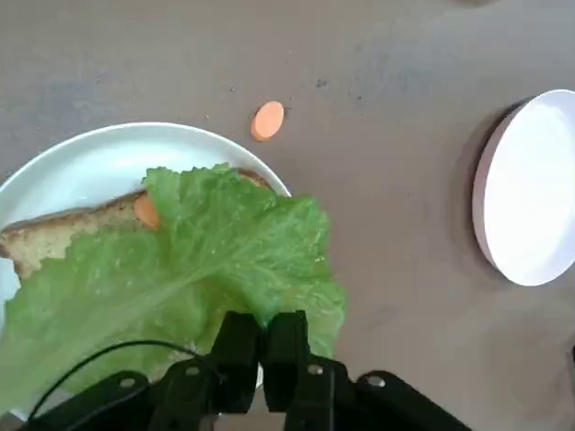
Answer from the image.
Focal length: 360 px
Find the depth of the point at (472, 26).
around 289 mm

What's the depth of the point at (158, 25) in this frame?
around 198 mm

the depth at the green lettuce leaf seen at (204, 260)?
around 143 mm

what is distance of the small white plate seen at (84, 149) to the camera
around 180 mm

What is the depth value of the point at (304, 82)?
around 237 mm

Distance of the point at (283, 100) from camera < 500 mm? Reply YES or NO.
YES

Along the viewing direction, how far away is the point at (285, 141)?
around 238 mm

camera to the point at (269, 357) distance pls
around 110 mm

